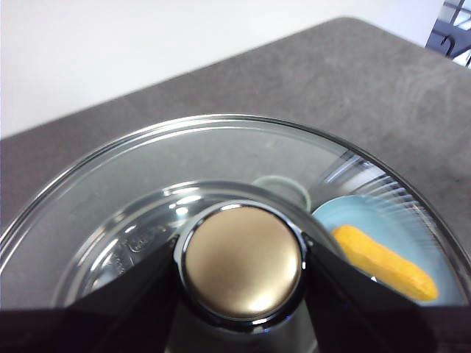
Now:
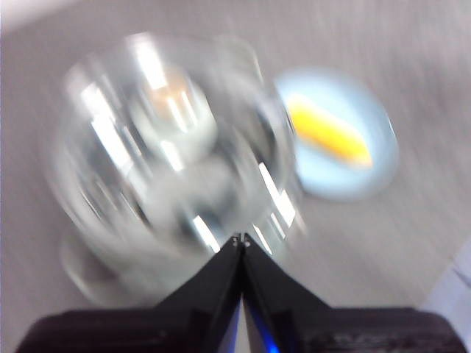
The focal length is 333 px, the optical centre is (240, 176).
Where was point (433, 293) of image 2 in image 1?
out of view
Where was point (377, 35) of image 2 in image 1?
[421, 145]
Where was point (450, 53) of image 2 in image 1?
out of view
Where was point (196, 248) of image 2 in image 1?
out of view
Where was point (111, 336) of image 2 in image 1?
on the gripper
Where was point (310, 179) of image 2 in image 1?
hidden
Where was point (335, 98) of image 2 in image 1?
[385, 216]
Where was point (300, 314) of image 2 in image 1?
on the gripper
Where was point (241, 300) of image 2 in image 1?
on the gripper
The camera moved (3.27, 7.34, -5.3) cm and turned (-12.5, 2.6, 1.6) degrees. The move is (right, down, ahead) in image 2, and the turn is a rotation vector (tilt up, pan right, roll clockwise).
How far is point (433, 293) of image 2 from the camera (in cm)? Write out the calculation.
Match in image 1: out of view, so can't triangulate
Depth by eye ≈ 40.7 cm
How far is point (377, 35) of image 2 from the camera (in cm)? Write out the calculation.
Match in image 1: (421, 145)
Lens distortion: small
With the camera's turn undone = (421, 145) rotated by (12.5, -2.6, -1.6) degrees = (408, 66)
Parallax in x = 408 − 377 = 31 px
Pixels from centre = 408 − 240 = 168 px
Depth = (focal length × move right − pixels from centre × move ahead) / parallax = (333 × 3.27 − 168 × (-5.3)) / 31 = (1088.91 − (-890.4)) / 31 = 1979.31 / 31 = 63.8 cm
